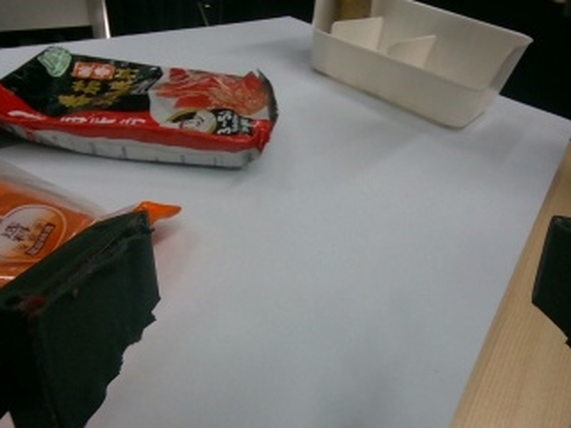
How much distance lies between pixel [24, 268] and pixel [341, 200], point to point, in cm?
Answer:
19
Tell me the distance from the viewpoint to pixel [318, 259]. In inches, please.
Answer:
9
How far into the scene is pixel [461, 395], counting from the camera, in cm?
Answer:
18
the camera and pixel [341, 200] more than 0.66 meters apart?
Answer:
no
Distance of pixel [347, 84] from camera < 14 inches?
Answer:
no
